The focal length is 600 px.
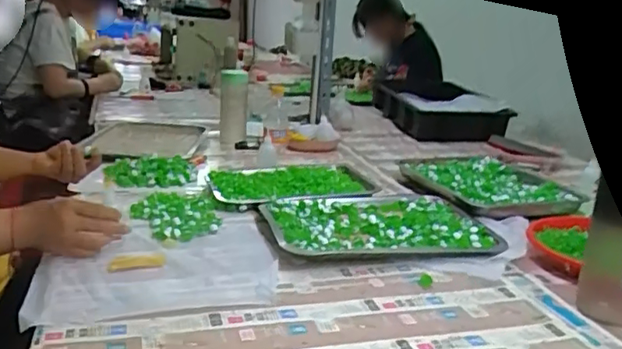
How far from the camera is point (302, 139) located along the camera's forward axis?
1573mm

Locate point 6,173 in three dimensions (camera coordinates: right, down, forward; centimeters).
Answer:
(-61.1, -0.2, 119.7)

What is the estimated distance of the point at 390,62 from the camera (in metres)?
2.651

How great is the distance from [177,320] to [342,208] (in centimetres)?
45.2

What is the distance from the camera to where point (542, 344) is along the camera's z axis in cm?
65.9

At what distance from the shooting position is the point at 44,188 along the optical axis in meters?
1.173

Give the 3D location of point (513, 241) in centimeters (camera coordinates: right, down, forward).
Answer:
(30.8, 10.2, 90.8)

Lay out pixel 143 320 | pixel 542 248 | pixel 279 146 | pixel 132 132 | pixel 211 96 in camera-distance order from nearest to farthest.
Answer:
pixel 143 320, pixel 542 248, pixel 279 146, pixel 132 132, pixel 211 96

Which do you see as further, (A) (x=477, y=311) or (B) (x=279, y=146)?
(B) (x=279, y=146)

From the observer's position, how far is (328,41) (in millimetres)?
1693

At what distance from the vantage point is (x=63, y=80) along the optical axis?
2716mm

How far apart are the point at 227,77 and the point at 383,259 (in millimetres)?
1032

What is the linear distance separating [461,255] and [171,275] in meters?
0.410

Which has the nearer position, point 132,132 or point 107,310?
point 107,310

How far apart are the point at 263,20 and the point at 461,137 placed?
1.248 m

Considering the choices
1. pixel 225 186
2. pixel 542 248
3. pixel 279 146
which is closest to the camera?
pixel 542 248

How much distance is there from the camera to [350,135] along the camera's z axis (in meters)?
1.811

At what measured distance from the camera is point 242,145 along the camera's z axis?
161.4 cm

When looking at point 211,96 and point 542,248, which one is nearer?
point 542,248

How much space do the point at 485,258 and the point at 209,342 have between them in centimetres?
42.2

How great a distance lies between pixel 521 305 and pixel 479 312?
0.214 ft

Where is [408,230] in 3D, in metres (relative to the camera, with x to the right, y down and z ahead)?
(0.156, 0.090, 0.949)

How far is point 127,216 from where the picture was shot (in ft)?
3.422
